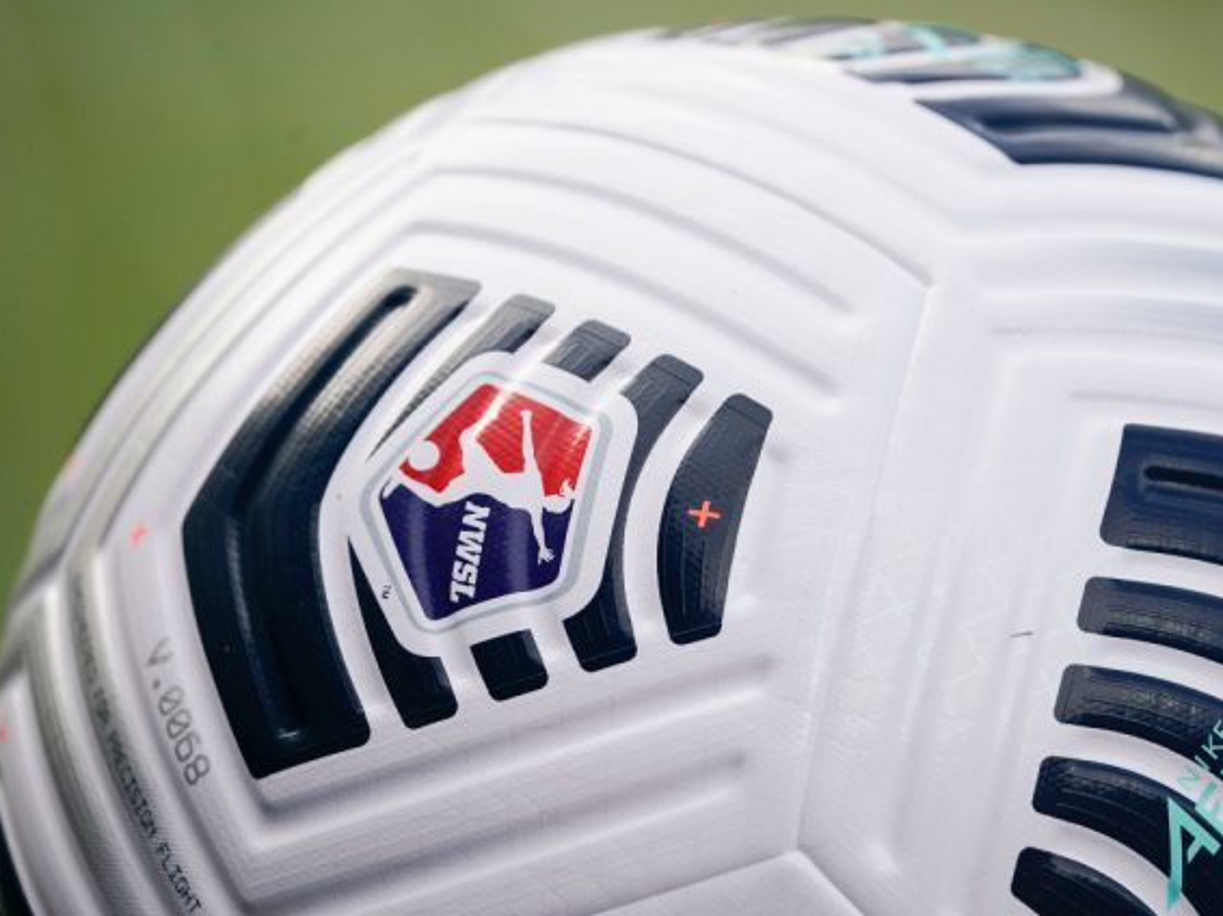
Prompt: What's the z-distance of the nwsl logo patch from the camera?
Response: Approx. 36 cm

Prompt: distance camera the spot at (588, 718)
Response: Approx. 35 cm

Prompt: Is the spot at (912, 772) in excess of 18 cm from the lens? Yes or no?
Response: Yes

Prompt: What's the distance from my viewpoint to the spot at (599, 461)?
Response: Approx. 36 cm

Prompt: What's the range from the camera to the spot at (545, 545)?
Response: Approx. 36 cm

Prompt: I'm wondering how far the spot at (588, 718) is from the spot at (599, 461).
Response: Approx. 3 cm

